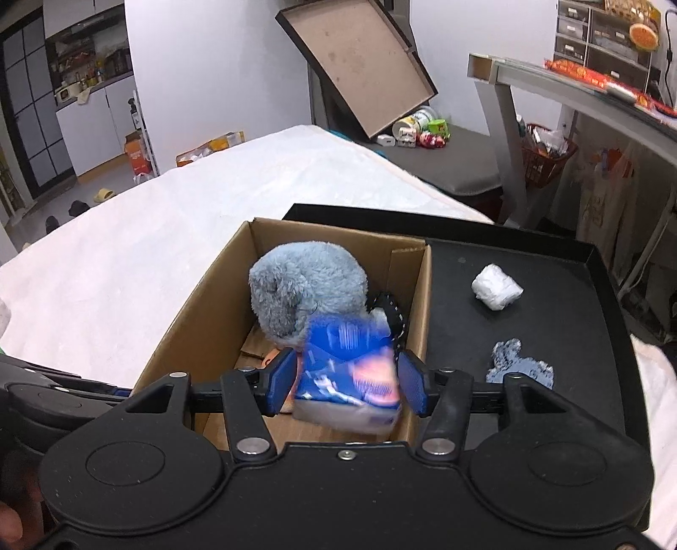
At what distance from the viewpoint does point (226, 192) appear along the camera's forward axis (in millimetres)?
496

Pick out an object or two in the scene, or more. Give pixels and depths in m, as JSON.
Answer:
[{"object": "grey desk", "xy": [550, 85], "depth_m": 0.260}, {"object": "red basket", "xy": [544, 161], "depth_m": 0.477}, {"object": "large tray", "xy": [360, 64], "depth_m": 0.666}, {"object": "white cover", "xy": [220, 203], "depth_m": 0.472}]

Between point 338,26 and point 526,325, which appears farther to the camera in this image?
point 338,26

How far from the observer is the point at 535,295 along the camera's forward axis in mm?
303

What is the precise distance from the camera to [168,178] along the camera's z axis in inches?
22.67

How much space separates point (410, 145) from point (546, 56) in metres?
0.45

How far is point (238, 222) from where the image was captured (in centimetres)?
42.5

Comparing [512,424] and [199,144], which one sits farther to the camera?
[199,144]

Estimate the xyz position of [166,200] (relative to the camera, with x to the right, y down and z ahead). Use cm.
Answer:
(-33.5, -14.6, 50.3)

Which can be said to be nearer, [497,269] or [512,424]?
[512,424]

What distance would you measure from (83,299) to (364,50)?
2.714 ft

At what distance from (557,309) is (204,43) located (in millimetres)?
1597

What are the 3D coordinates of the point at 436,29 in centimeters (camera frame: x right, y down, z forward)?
(28.1, -78.1, 72.8)

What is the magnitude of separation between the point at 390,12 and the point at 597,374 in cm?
120.9

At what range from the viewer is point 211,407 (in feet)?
0.28

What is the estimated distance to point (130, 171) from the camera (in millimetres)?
1727

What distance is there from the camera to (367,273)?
25.1 centimetres

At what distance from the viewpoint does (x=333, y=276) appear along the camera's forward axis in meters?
0.20
